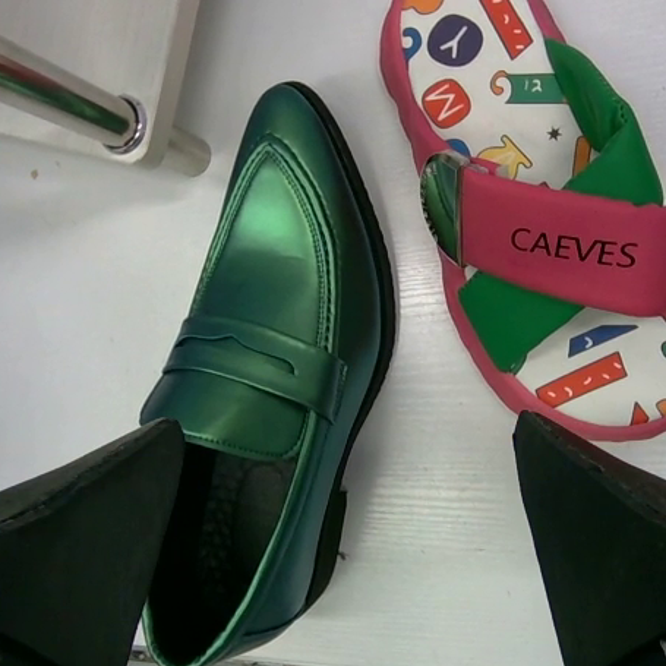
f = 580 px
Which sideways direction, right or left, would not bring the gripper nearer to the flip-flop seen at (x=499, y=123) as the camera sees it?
left
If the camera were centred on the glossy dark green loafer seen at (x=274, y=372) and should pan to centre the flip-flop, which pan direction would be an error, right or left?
left
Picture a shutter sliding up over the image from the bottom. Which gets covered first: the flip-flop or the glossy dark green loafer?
the glossy dark green loafer
